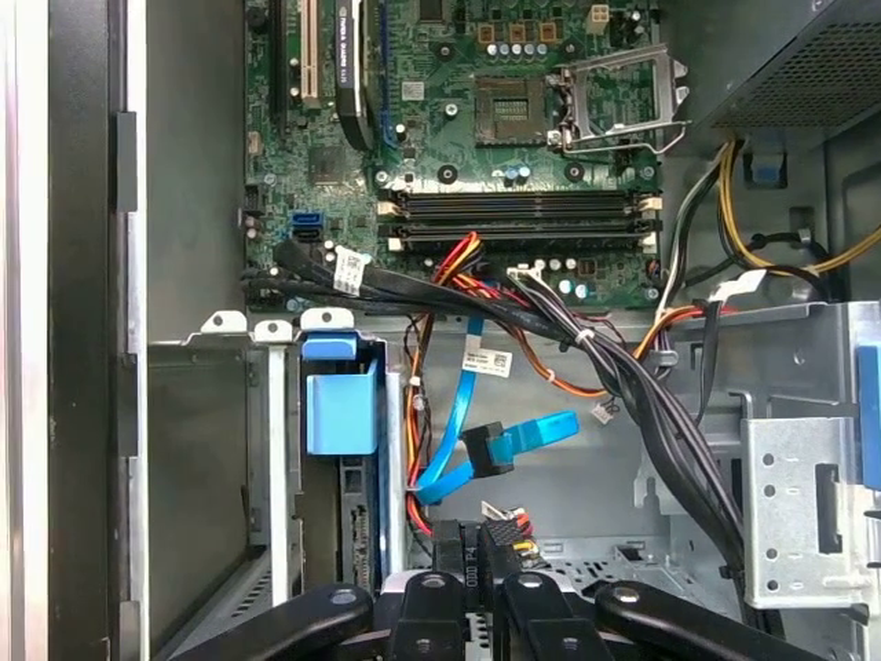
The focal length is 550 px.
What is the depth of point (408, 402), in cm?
25.9
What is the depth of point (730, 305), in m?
0.247
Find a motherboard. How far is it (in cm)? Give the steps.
Pixel: (415, 123)
Edge pixels: (247, 154), (655, 154)
Size in the image = 655 - 247 = 408 px
True size ≈ 24.2 cm
Distance from the camera = focal length · true size / size in the image = 550 · 24.2 / 408 = 32.6 cm
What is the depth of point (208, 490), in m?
0.269
